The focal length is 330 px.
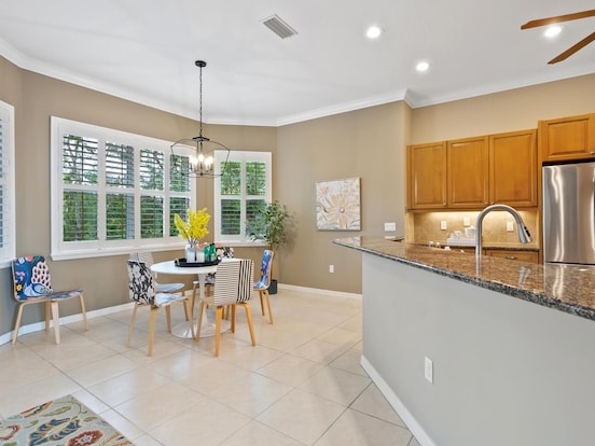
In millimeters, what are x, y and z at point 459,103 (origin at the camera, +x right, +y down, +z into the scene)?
(2327, -1706, 4600)

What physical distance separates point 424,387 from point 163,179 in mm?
4591

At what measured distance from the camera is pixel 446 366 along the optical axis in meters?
1.52

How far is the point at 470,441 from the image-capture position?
4.40 feet

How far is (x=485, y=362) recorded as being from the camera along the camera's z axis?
126 centimetres

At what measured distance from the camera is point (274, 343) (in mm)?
3313

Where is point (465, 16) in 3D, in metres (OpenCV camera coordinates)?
(1.51, -1.85, 2.87)

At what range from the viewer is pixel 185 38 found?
10.7 feet

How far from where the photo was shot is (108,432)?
2000 millimetres

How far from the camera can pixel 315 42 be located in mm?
3328

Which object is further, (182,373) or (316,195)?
(316,195)

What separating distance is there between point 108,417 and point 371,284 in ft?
6.41

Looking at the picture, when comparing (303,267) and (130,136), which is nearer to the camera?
(130,136)

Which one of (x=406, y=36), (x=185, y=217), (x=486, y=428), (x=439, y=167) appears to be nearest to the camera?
(x=486, y=428)

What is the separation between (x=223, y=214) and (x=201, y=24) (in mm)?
3179

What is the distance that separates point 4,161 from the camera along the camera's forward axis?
3.49m

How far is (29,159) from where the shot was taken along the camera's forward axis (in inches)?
149

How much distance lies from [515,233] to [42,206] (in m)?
5.80

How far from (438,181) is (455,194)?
291 millimetres

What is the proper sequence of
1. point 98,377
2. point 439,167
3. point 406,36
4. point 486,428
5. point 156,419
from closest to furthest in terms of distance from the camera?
point 486,428, point 156,419, point 98,377, point 406,36, point 439,167

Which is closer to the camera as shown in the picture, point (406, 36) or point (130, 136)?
point (406, 36)

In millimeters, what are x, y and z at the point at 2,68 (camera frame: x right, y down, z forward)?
(-2990, -1575, 3469)

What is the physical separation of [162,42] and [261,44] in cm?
99
